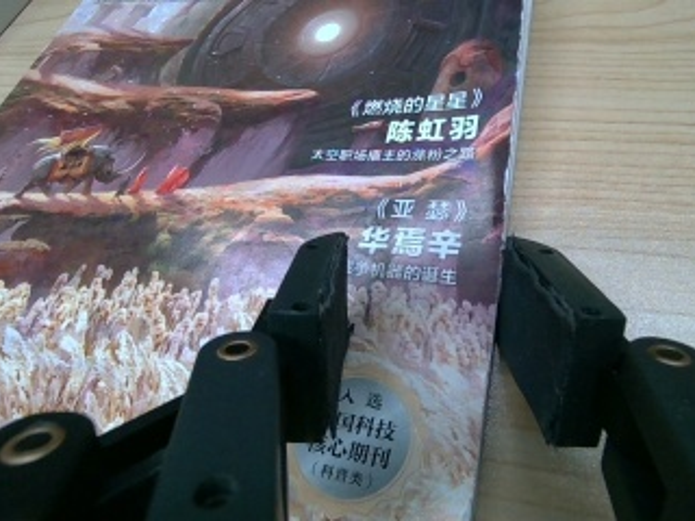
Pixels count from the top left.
Prompt: how far away is the point at (90,331) from the camera in this shot
No need to be exact.
Response: 11 cm

Prompt: Which is nearer in depth, the point at (459,483) or the point at (294,55)?
Response: the point at (459,483)

Prompt: I need to know which is nearer the camera, the point at (348,252) or the point at (537,283).
Response: the point at (537,283)

Prompt: Need depth of the point at (279,300) from the camera. No need to be exact.
Response: 7 cm

Prompt: What's the distance from my viewpoint to the point at (361,420)? No need to be exact.
Response: 9 cm

